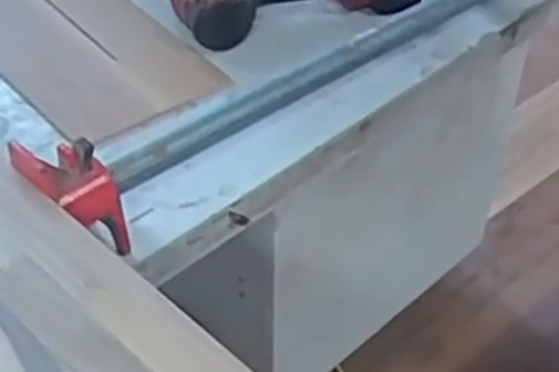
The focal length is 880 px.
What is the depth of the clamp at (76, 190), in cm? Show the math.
Edges: (7, 144), (131, 244)
True size ≈ 11.1 cm
Apparent size = sqrt((131 - 7)^2 + (244 - 144)^2) = 159 px
Distance = focal length * true size / apparent size = 880 * 11.1 / 159 = 61.4 cm
